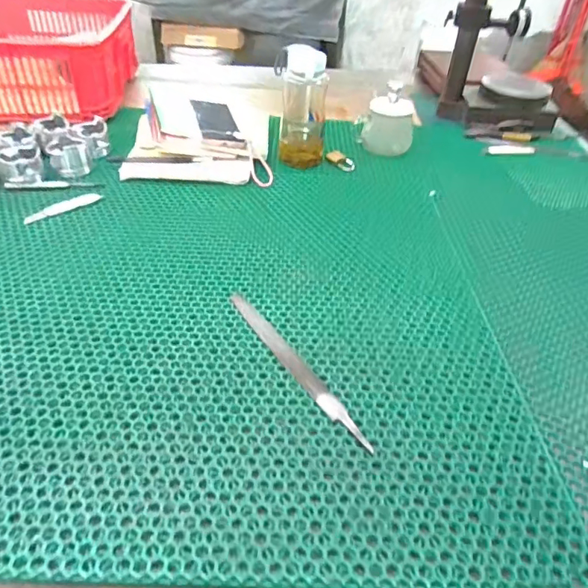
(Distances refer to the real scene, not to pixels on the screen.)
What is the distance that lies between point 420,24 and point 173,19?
3.714 feet

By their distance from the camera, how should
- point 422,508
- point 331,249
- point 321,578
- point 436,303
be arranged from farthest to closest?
point 331,249
point 436,303
point 422,508
point 321,578

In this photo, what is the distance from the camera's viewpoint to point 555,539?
0.369 meters

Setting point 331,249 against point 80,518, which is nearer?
point 80,518

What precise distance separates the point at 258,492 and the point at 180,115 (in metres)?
0.669

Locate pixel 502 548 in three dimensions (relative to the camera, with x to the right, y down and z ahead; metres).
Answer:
(0.156, 0.191, 0.363)

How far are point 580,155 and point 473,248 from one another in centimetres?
41.7

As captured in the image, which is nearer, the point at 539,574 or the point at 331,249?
the point at 539,574

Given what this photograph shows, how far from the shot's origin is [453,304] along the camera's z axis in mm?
583

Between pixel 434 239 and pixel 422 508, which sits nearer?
pixel 422 508

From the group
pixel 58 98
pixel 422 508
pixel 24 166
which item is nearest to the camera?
pixel 422 508

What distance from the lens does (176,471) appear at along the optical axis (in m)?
0.399

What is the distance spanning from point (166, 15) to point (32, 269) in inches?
75.90

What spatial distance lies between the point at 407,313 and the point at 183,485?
1.023 ft

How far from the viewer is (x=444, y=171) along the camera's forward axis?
85.5cm

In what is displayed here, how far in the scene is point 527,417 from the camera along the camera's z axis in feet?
1.500

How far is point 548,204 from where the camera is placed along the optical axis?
0.785 metres

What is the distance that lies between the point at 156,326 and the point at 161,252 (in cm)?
14.2

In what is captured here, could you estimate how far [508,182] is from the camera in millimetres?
831

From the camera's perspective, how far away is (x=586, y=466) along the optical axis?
1.401ft

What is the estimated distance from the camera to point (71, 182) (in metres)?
0.774

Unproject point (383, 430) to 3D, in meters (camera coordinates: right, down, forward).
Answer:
(0.081, 0.123, 0.438)

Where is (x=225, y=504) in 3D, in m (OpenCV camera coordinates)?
(-0.054, 0.165, 0.380)
